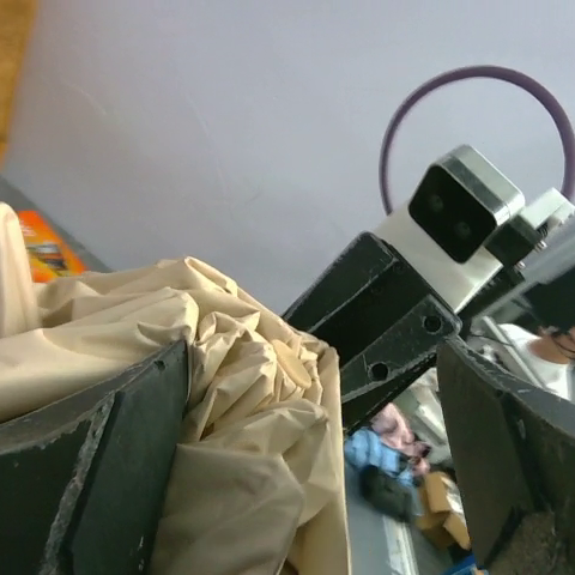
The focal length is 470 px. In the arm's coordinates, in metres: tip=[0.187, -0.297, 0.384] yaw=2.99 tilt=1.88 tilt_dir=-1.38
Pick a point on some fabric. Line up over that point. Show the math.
Fabric: at (254, 500)
Going straight down, the gripper lands at: (275, 381)
Gap right in the picture ≈ 0.008 m (as if seen from straight overhead; perspective puts the point's pixel left of the landing spot)
Gap up in the picture ≈ -0.036 m
Picture right, in the arm's axes = (cos(yaw), sin(yaw)) = (cos(2.99), sin(2.99)) = (-0.989, 0.151)
Picture up, in the arm's axes = (-sin(yaw), cos(yaw)) = (-0.151, -0.989)
Move = gap right × picture right + gap up × picture up = 0.008 × (-0.989, 0.151) + (-0.036) × (-0.151, -0.989) = (-0.002, 0.037) m
Goal = tip + move = (0.187, -0.297) + (-0.002, 0.037) = (0.185, -0.260) m
Distance to move = √((-0.002)² + 0.037²) = 0.037 m
Lined up before the move (within 0.02 m)? 0.037 ≥ 0.02, so no
